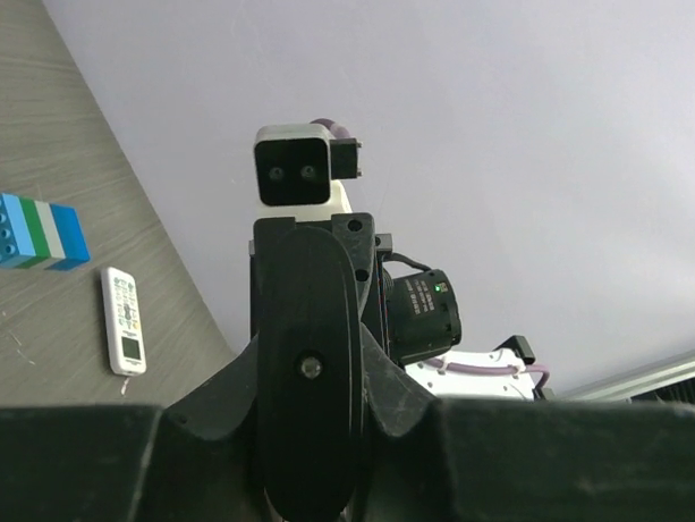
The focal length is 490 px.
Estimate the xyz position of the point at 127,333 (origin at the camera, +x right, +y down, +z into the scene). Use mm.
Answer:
(-261, 85, 565)

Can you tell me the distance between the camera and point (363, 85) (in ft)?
2.496

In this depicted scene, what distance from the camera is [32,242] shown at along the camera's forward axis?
460 mm

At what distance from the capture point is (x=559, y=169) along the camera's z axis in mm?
799

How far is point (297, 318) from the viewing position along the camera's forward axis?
0.078 metres

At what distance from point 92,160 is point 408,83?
48.1 centimetres

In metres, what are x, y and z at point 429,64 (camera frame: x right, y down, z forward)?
(0.123, -0.299, 0.752)

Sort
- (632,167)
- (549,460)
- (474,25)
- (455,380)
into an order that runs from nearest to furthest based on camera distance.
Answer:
(549,460)
(455,380)
(474,25)
(632,167)

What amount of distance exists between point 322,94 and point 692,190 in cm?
60.8

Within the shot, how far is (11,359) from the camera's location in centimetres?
42.5

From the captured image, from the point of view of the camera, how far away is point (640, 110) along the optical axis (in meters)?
0.770

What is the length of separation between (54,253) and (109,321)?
0.105 meters

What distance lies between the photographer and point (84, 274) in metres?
0.565

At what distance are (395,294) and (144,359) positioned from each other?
0.381m

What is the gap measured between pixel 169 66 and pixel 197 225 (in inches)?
9.97

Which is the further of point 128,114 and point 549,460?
point 128,114

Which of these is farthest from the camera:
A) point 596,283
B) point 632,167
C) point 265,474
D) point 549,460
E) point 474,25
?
point 596,283

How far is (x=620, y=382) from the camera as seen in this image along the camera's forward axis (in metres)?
0.899

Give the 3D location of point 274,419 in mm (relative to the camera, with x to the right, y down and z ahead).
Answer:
(-11, 24, 75)

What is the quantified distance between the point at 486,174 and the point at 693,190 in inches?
12.94

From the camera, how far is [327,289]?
0.080 metres

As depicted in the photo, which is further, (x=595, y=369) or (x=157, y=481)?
(x=595, y=369)

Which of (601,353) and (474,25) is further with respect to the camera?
(601,353)
